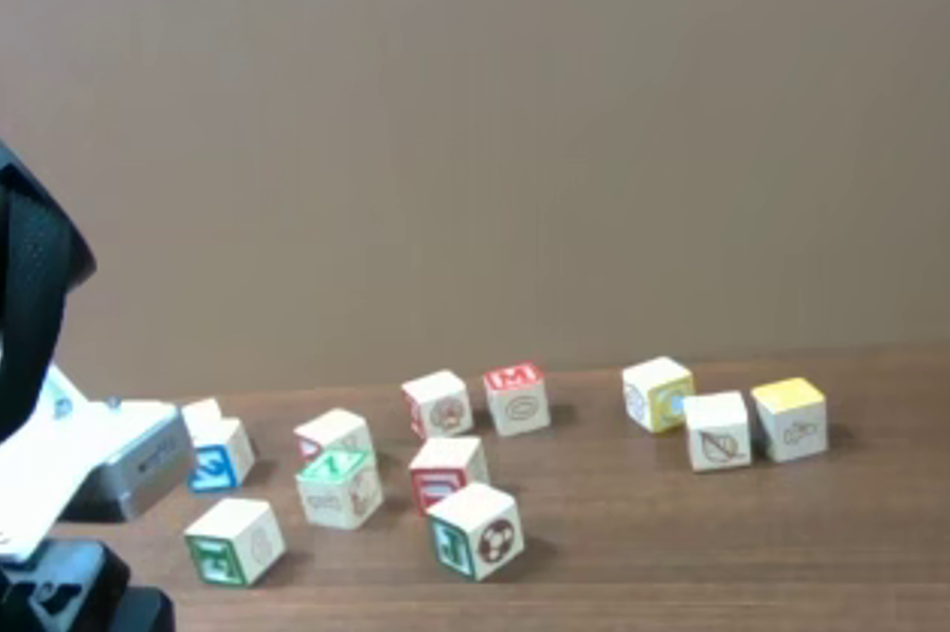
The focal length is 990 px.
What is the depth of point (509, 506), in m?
0.448
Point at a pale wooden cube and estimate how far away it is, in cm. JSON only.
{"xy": [473, 518], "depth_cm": 44.2}
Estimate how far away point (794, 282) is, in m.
0.609
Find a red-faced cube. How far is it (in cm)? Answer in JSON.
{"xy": [446, 464], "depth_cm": 48.9}
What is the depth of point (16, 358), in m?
0.223
